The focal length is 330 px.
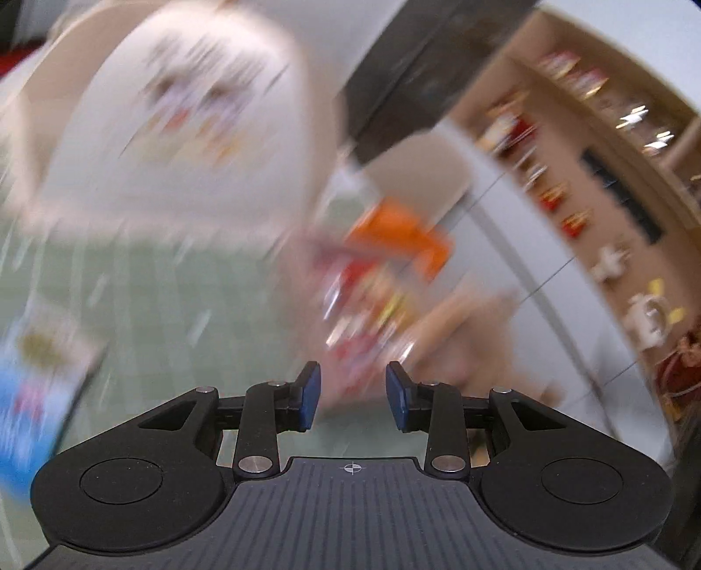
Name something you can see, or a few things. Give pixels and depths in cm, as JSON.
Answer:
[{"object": "blurred snack box", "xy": [372, 301], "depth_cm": 38.7}]

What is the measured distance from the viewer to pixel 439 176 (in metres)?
1.193

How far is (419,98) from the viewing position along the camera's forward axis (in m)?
1.390

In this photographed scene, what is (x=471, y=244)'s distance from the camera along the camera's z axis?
1.204m

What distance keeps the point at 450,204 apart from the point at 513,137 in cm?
49.1

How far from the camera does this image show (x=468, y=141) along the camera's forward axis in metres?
1.184

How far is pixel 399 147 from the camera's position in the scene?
1276 millimetres

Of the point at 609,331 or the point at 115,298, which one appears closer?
the point at 115,298

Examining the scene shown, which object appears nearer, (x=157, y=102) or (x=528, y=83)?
(x=157, y=102)

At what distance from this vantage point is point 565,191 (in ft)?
3.581

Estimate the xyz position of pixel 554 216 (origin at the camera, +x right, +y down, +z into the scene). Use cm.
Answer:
(83.4, -30.2, 114.1)

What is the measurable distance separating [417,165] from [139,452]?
1335 millimetres

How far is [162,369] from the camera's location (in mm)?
235

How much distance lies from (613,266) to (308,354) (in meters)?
1.174

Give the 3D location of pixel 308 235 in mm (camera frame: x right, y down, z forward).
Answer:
(-49, -61, 363)

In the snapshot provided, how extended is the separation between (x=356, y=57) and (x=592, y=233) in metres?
1.644

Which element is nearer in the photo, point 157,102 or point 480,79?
point 157,102

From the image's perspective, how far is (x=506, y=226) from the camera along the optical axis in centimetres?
108.4
